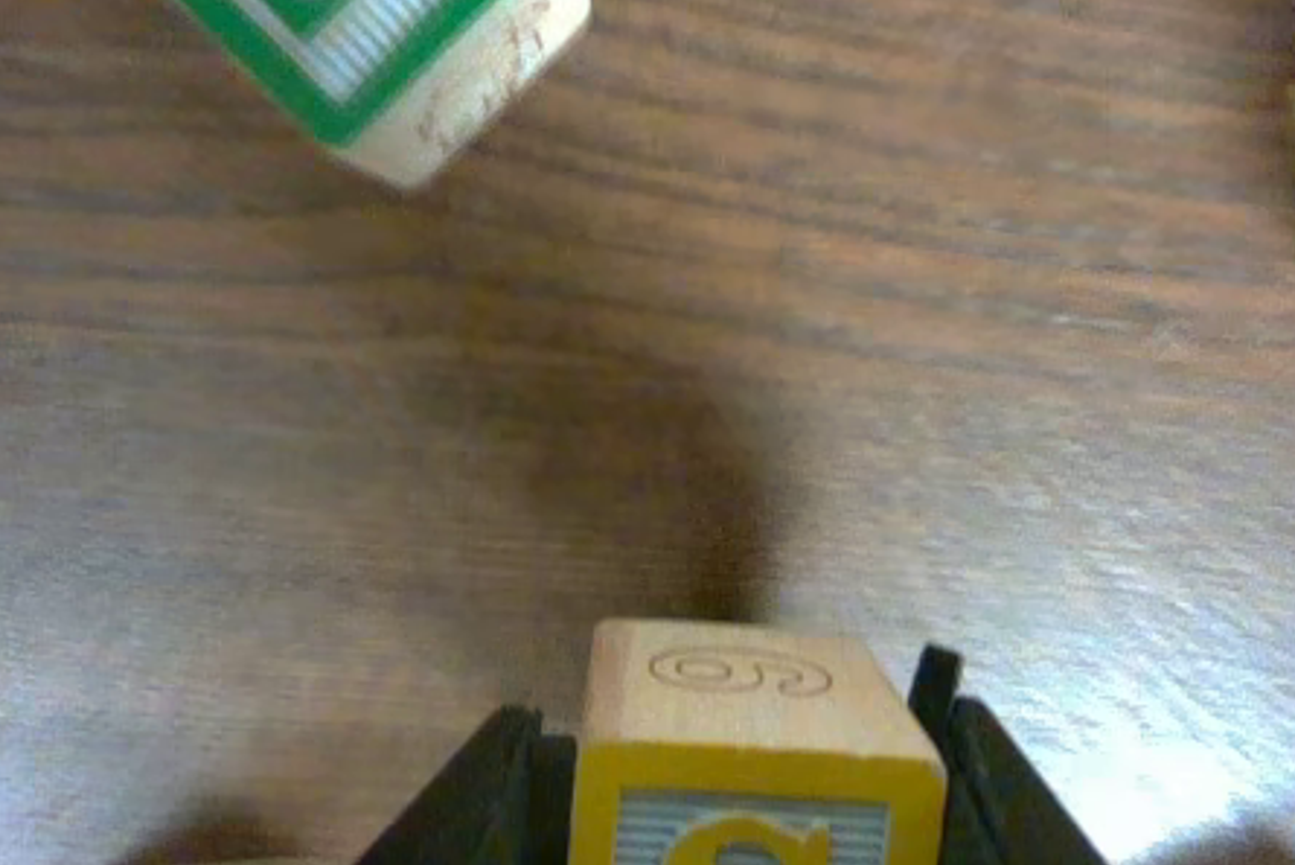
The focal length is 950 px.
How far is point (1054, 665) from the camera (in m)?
0.123
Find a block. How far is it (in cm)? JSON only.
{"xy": [760, 776], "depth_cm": 6.9}
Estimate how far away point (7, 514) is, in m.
0.114
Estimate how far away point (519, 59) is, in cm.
10.0
